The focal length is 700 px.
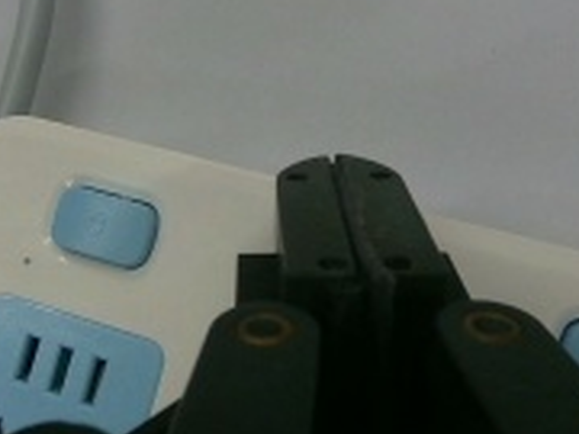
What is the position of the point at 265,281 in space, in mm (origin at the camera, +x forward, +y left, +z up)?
(88, 3, -8)

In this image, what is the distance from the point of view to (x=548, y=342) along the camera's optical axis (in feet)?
0.23

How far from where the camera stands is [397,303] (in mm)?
77

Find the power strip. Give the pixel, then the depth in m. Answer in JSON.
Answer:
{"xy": [197, 265], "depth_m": 0.116}

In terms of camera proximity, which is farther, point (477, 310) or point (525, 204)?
point (525, 204)

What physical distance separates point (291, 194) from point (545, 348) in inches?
1.77

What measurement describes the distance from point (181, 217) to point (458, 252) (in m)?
0.04

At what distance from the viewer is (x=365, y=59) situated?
0.476 feet

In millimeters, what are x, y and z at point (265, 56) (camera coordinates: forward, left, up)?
(149, 5, 35)

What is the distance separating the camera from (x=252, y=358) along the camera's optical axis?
0.07m

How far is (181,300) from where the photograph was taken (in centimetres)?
11.5

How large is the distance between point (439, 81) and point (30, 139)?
80 mm

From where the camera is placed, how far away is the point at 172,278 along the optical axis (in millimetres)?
116

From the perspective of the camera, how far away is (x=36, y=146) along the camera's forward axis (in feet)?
0.40

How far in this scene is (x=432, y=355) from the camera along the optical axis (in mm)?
74

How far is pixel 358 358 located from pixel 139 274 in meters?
0.05

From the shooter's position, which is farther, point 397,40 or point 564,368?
point 397,40

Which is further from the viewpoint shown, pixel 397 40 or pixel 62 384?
pixel 397 40
